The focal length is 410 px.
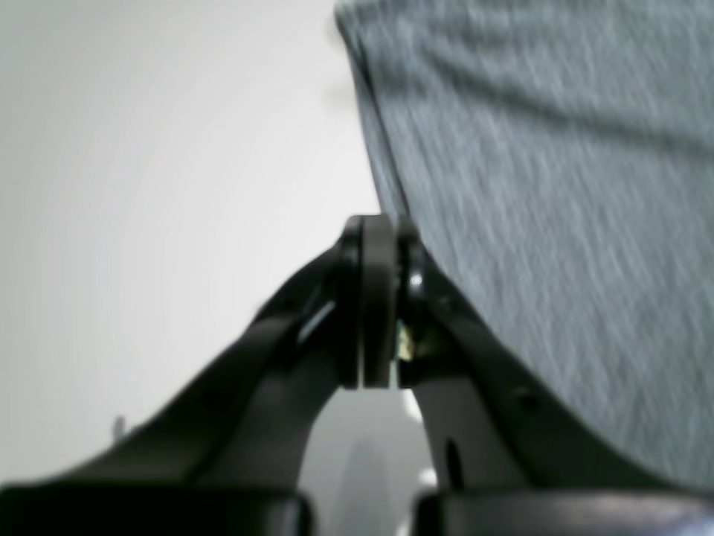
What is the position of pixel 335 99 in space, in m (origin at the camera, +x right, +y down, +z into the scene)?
(-0.012, -0.095, 0.229)

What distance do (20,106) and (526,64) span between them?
1.039 feet

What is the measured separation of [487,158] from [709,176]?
4.11 inches

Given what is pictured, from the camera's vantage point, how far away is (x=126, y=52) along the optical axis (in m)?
0.27

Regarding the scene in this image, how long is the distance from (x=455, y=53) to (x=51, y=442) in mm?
285

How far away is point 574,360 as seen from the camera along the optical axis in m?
0.18

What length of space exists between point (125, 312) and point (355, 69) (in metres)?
0.18

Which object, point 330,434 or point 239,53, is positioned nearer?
point 330,434

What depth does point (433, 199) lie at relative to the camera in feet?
0.66

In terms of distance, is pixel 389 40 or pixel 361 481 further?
pixel 389 40

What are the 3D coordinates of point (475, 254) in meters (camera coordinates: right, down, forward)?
(0.059, -0.007, 0.196)

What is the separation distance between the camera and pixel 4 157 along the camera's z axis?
259 mm

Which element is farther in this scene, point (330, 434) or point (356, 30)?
point (356, 30)

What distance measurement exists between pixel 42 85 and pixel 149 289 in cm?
18.0

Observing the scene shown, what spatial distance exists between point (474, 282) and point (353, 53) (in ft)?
0.50

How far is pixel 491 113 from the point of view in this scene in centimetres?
20.9

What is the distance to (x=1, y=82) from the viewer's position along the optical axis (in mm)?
284

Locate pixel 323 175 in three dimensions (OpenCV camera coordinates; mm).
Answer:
(-17, -49, 214)

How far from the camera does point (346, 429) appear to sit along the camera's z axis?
174 mm

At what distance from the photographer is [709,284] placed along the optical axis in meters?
0.18

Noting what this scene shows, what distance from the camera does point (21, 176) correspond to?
0.826 feet
